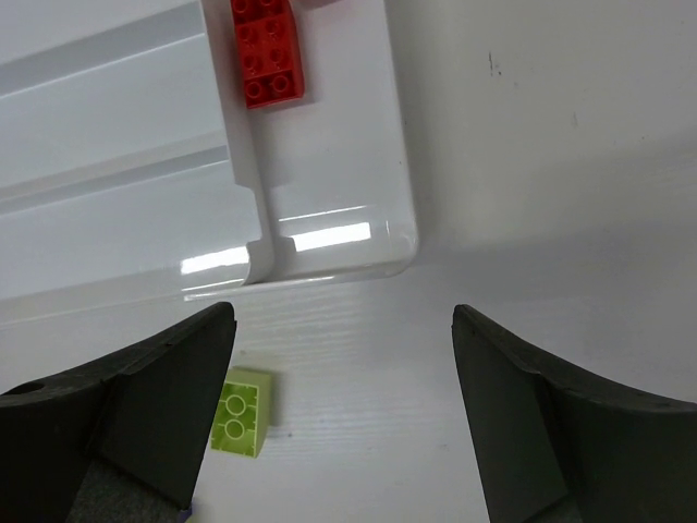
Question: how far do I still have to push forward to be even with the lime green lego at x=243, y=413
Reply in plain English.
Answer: Projected onto the approach axis, the distance from the fingertips to the lime green lego at x=243, y=413 comes to 14 mm.

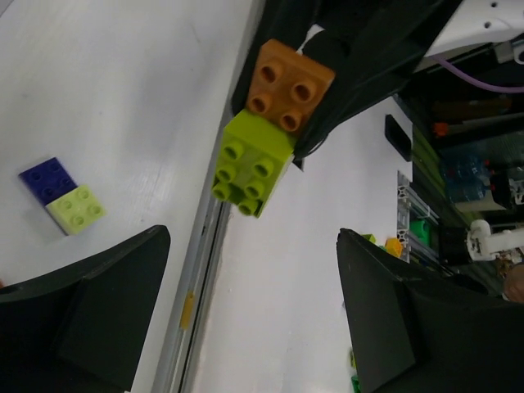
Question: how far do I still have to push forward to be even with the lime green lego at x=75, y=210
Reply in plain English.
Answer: Projected onto the approach axis, the distance from the fingertips to the lime green lego at x=75, y=210 comes to 78 mm.

